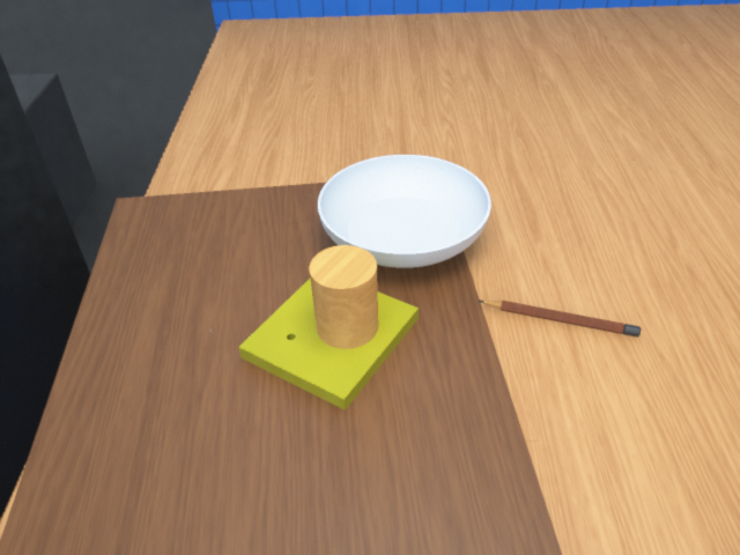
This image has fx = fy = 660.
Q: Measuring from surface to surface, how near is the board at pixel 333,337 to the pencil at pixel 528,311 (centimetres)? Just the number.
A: 4.5
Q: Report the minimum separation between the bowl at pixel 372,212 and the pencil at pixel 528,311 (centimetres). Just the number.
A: 3.7
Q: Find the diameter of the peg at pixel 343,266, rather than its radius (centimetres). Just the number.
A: 4.2
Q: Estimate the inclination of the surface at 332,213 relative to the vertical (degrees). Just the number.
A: 40
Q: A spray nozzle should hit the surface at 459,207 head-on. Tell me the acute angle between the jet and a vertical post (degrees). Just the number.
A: 37
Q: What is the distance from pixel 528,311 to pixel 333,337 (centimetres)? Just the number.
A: 13.8
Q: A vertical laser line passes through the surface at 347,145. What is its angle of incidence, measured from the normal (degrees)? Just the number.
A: 0
